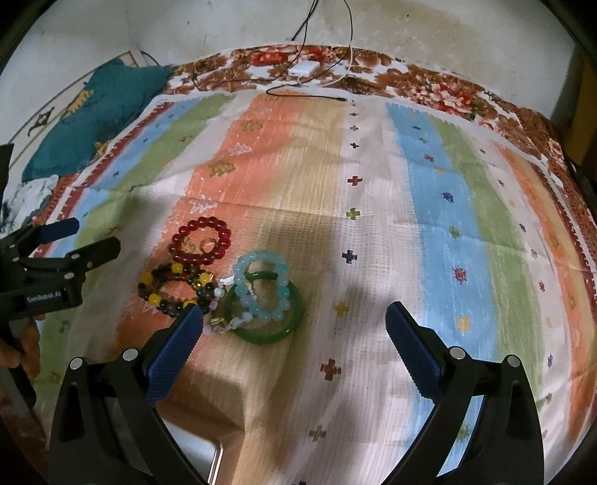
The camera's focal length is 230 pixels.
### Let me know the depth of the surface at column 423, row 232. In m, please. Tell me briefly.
Roughly 0.246 m.

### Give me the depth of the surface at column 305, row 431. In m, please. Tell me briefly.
0.139 m or so.

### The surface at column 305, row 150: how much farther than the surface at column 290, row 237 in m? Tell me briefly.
By about 0.090 m.

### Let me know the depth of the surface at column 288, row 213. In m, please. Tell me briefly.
0.271 m, roughly.

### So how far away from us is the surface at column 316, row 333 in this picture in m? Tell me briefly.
It's 0.193 m away.

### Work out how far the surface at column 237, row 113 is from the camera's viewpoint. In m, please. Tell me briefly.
Roughly 0.430 m from the viewpoint.

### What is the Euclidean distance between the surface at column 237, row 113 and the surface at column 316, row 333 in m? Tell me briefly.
I'd say 0.460 m.

